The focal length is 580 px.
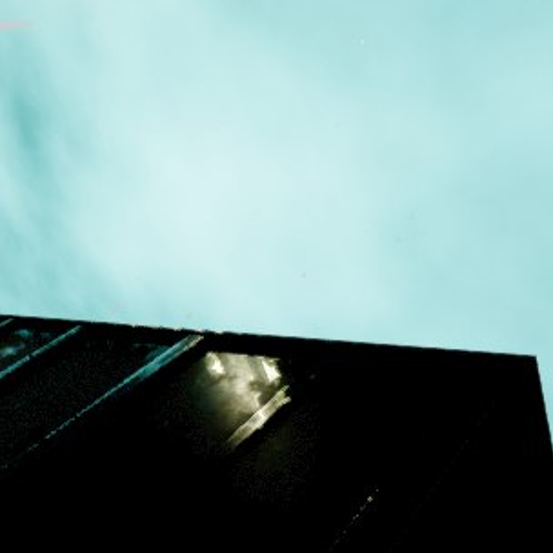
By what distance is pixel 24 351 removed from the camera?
12.5 feet

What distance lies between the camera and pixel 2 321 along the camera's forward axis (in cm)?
461

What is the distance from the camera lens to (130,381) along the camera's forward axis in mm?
2606

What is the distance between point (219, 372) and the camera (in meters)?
2.60

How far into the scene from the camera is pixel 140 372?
266cm

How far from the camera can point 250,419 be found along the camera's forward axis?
6.80 feet

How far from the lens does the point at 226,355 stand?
2.74 meters

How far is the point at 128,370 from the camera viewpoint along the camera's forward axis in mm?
2945

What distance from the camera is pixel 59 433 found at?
2.32m
